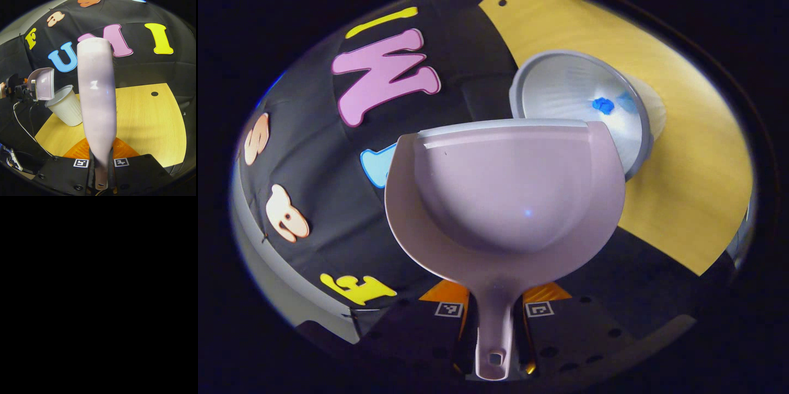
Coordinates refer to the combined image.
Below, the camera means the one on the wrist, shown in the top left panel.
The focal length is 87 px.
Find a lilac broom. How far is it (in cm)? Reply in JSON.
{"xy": [96, 98], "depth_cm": 8.5}
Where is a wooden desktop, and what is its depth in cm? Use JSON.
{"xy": [146, 122], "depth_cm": 38.5}
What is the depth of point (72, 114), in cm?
51.7
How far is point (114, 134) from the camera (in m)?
0.096
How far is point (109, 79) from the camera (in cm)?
8.7
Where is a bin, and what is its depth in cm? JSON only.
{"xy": [65, 107], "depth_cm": 48.0}
